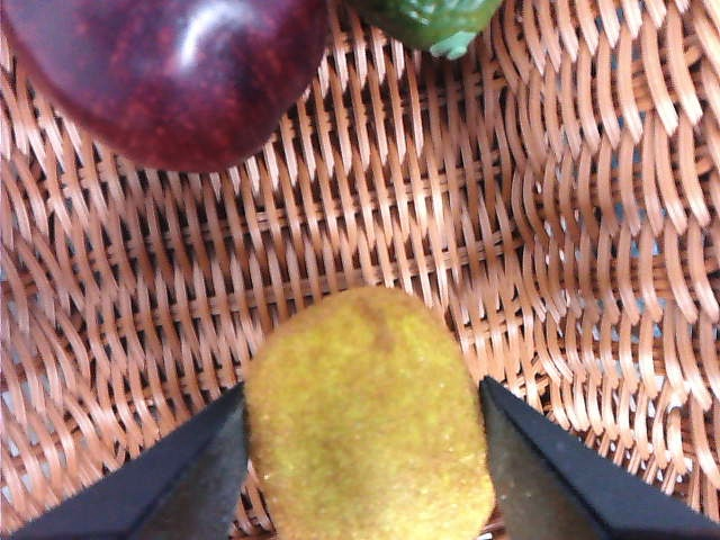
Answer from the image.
[request] Which object has the greater depth, the green fruit at pixel (433,17) or the dark red-purple fruit at pixel (156,66)?
(A) the dark red-purple fruit
(B) the green fruit
[reply] B
[request] Quick one: depth of pixel (386,433)?
(A) 67 millimeters
(B) 158 millimeters
(C) 102 millimeters
[reply] C
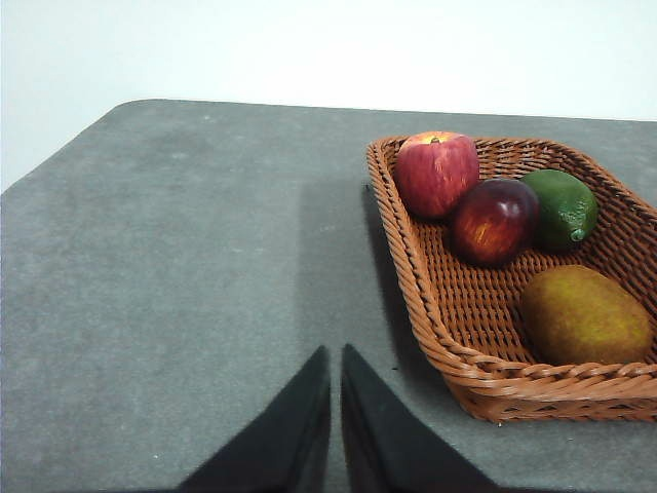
[request] Which object has the greater depth, the basket at pixel (431,298) or pixel (168,41)?
(A) the basket at pixel (431,298)
(B) pixel (168,41)
[reply] B
[request] Quick one: depth of pixel (232,357)?
(A) 128 millimeters
(B) 582 millimeters
(C) 273 millimeters
(D) 60 millimeters
[reply] C
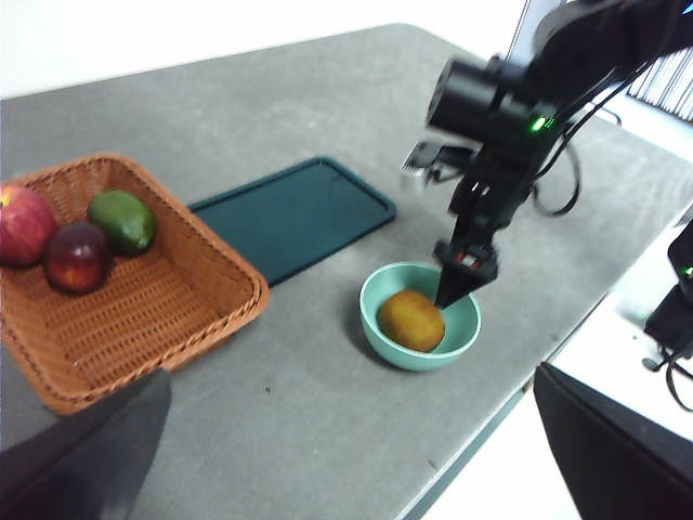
[request] Which object has the greater depth, the green fruit at pixel (123,219) or the flat dark green tray at pixel (295,215)?
(A) the flat dark green tray
(B) the green fruit
[reply] A
[request] Quick one: depth of the bowl at pixel (420,362)?
(A) 233 millimeters
(B) 1813 millimeters
(C) 914 millimeters
(D) 461 millimeters
[reply] D
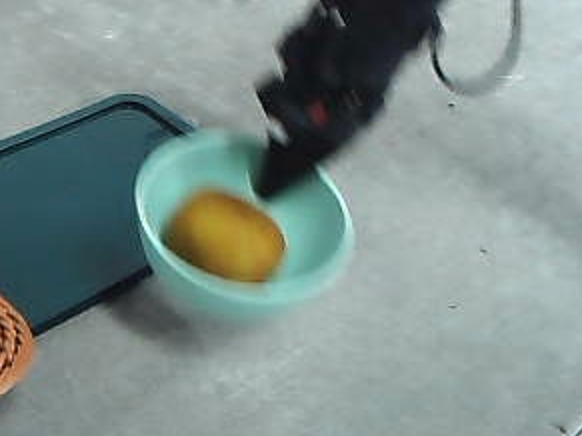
[request] Which object has the greater depth, pixel (459,19) or pixel (429,145)?
(A) pixel (429,145)
(B) pixel (459,19)
[reply] B
[request] Quick one: depth of pixel (251,71)?
(A) 7102 millimeters
(B) 1676 millimeters
(C) 3450 millimeters
(D) 814 millimeters
[reply] D
